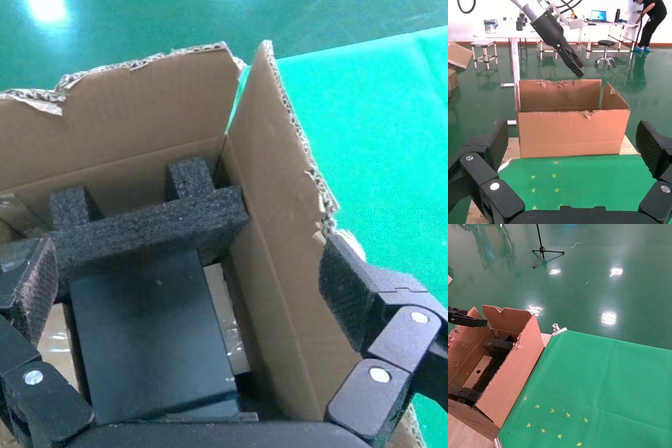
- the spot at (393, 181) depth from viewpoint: 51 centimetres
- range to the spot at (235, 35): 53 centimetres
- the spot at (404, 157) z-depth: 52 centimetres
